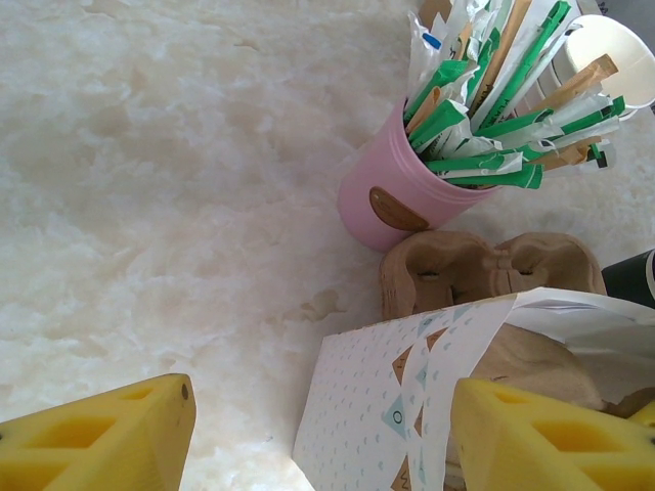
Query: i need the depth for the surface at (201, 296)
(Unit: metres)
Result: About 0.37 m from the camera.
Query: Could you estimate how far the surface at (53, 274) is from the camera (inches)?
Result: I'd estimate 14 in.
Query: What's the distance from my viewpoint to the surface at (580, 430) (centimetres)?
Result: The depth is 7 cm.
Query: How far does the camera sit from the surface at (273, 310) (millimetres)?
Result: Approximately 381 mm.
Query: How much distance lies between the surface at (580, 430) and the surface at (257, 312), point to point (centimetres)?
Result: That's roughly 33 cm.
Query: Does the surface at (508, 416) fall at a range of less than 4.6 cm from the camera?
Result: Nope
